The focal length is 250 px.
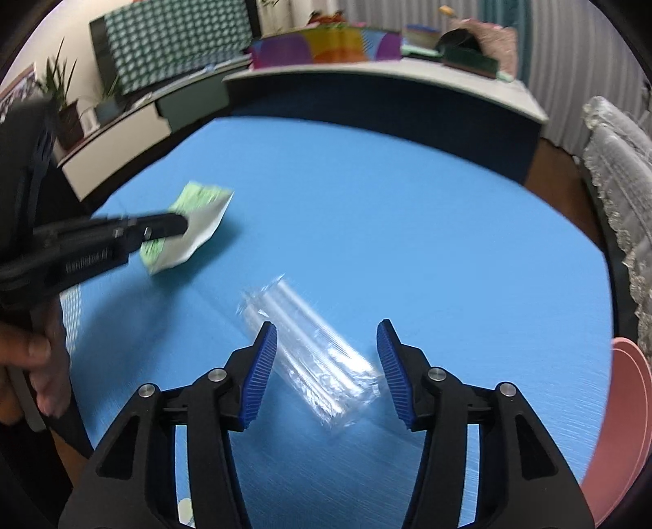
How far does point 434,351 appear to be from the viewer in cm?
13.3

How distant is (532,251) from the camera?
0.169 m

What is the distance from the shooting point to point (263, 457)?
103 mm

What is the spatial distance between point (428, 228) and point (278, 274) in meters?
0.125

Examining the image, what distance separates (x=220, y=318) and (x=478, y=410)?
0.518 ft

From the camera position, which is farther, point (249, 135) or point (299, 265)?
point (249, 135)

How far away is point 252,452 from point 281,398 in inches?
1.48

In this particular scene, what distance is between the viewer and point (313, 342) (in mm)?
144

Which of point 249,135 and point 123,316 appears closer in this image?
point 123,316

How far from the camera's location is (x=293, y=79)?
317mm

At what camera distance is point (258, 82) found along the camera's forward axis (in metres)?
0.359

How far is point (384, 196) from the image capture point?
0.731ft

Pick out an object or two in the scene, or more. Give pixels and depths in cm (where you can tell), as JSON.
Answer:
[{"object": "pink round container", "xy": [623, 427]}, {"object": "green packet", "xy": [199, 219], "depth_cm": 17.3}]

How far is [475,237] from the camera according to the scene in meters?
0.184

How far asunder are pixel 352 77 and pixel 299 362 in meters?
0.338

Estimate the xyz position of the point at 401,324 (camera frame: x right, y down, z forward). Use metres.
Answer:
(0.046, 0.035, 0.146)

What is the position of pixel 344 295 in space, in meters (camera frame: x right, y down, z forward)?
(0.012, 0.018, 0.163)

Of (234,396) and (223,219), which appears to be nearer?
(234,396)
